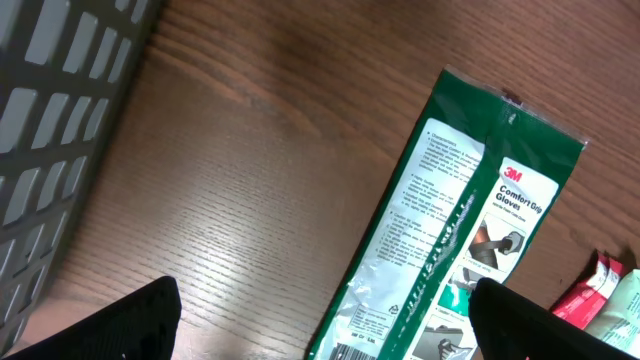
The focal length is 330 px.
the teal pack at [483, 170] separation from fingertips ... 20.9cm.
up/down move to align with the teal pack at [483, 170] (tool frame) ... Down: 3.3cm.
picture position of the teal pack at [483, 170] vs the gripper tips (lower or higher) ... Higher.
